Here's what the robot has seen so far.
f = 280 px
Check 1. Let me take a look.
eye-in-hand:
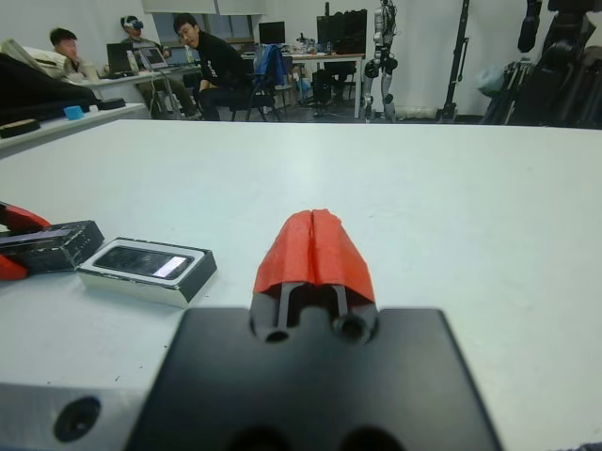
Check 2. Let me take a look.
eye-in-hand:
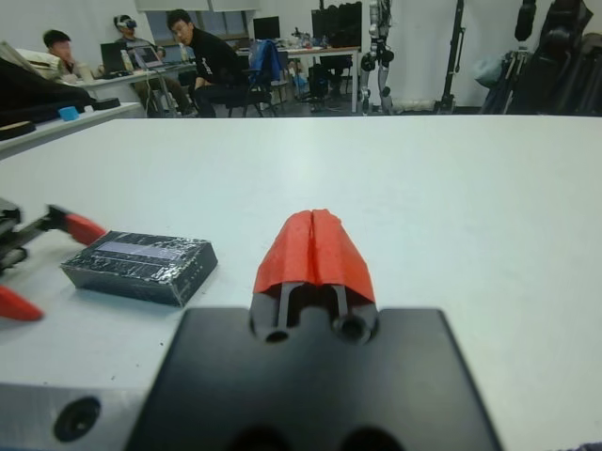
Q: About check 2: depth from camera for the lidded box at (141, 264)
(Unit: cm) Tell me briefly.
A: The lidded box at (141, 264) is at a depth of 23 cm.
